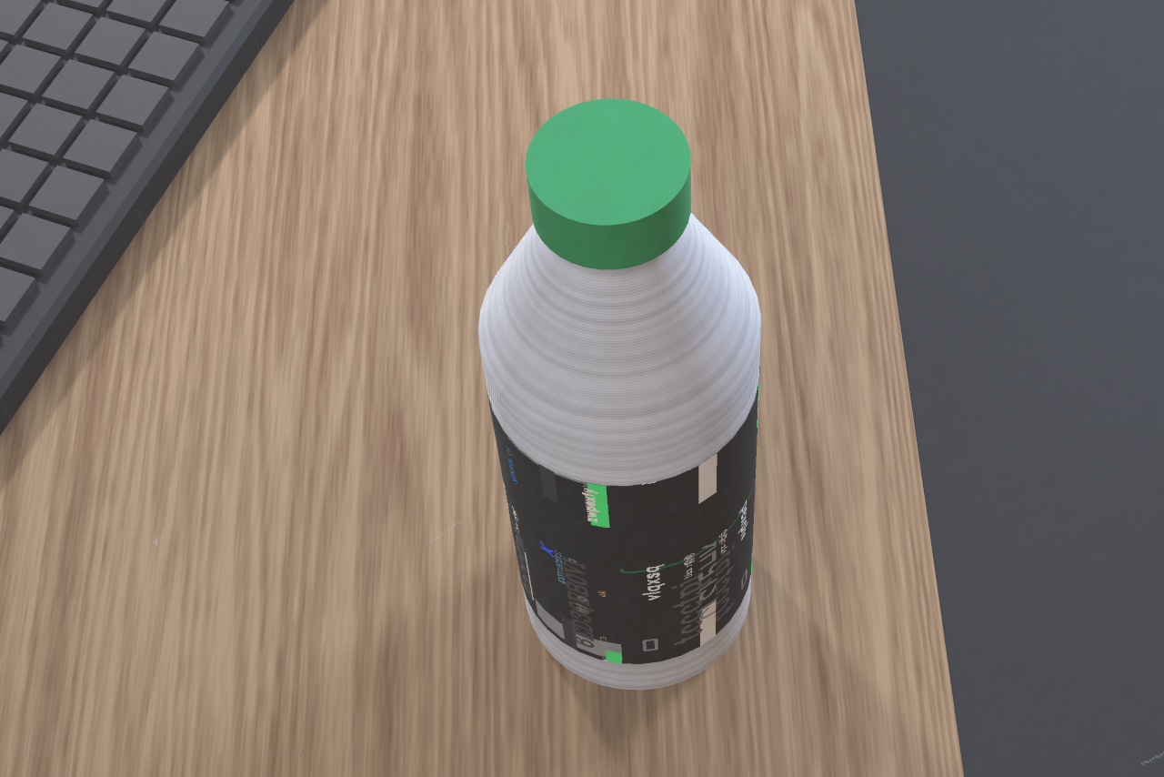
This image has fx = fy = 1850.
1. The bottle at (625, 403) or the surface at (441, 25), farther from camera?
The surface at (441, 25)
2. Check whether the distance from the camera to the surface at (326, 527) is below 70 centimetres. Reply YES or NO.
YES
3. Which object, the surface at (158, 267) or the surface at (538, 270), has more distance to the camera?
The surface at (158, 267)
